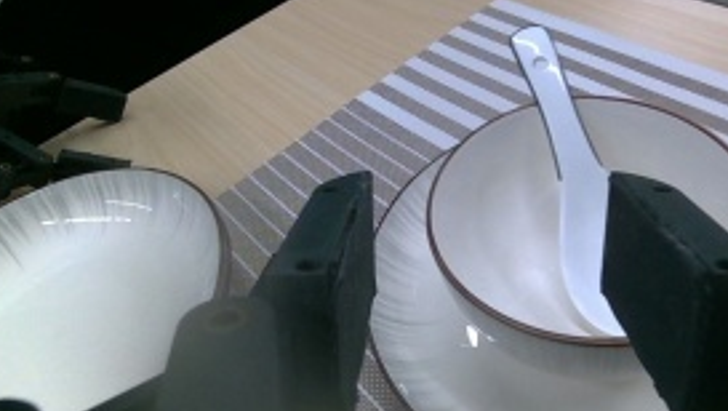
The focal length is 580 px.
1. Is the white saucer plate at pixel x=502, y=404 more in the foreground than the point at x=30, y=361? Return a boolean.
True
2. Need to know how much deeper the point at x=422, y=300 is than the point at x=724, y=385. Roughly is fine. Use a full sentence.
The front-to-back separation from the point at x=724, y=385 back to the point at x=422, y=300 is 19 centimeters.
3. The point at x=84, y=406: how much farther than the white ceramic soup spoon at pixel x=569, y=169? Roughly is fine. Use a full sentence.
The range offset of the point at x=84, y=406 beyond the white ceramic soup spoon at pixel x=569, y=169 is 5 centimeters.
4. Out of the point at x=705, y=20 and the point at x=244, y=65, which is closer in? Use a full sentence.
Comparing the point at x=705, y=20 with the point at x=244, y=65, the nearer to the camera is the point at x=705, y=20.
5. Say the depth of the point at x=65, y=246. Roughly is fine. Use a full sentence.
The point at x=65, y=246 sits 35 centimeters from the camera.
6. what is distance between the white saucer plate at pixel x=502, y=404 and the point at x=65, y=246
Roughly is fine. Use a full sentence.
The point at x=65, y=246 lies at a distance from the white saucer plate at pixel x=502, y=404 of about 26 centimeters.
7. Please estimate how far the white ceramic soup spoon at pixel x=569, y=169 lies from the point at x=422, y=300. Roughly is fine. Use a full sentence.
The actual distance between the white ceramic soup spoon at pixel x=569, y=169 and the point at x=422, y=300 is close to 9 centimeters.
8. What is the true 3D distance from the point at x=724, y=385 to the point at x=84, y=406? Roughly is fine. Use a full sentence.
The direct distance between the point at x=724, y=385 and the point at x=84, y=406 works out to 28 centimeters.
